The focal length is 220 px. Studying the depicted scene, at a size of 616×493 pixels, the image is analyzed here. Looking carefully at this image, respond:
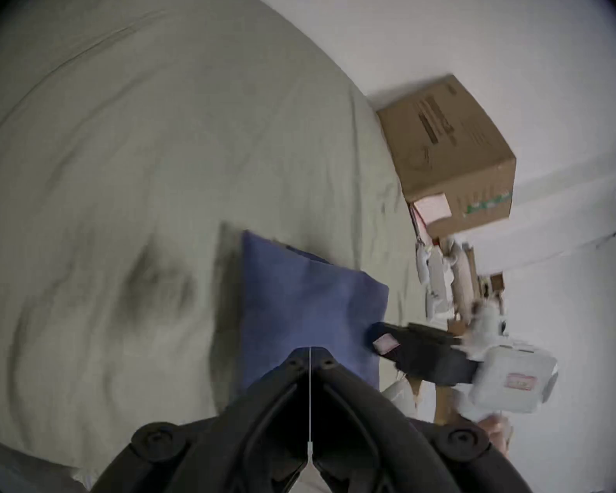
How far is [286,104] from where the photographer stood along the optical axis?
32.2 cm

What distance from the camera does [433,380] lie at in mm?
163

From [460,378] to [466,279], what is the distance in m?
1.225

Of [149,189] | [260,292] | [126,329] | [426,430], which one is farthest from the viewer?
[260,292]

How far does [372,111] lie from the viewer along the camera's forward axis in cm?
92.2

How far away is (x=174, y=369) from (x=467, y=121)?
1130mm

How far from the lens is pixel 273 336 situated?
17.7 cm

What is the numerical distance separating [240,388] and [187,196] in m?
0.165

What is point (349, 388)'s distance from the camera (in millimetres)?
68

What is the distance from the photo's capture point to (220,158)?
199 millimetres

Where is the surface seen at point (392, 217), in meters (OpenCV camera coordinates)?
(0.230, -0.079, 0.571)

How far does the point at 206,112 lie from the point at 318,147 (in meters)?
0.205

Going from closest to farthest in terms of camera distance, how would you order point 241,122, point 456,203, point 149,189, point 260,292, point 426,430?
point 426,430 < point 149,189 < point 260,292 < point 241,122 < point 456,203

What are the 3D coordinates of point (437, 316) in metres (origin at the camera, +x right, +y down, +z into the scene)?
(0.521, 0.277, 0.763)

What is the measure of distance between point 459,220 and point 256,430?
3.905 ft

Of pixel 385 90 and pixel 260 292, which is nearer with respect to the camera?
pixel 260 292

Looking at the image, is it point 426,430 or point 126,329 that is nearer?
point 426,430

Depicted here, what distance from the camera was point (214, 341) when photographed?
150 millimetres

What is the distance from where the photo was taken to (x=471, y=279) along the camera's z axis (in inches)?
46.46

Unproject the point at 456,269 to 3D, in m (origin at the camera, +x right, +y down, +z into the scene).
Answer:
(0.797, 0.113, 1.015)

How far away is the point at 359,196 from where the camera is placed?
16.69 inches

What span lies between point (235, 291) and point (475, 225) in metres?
1.261

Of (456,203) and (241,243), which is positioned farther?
(456,203)
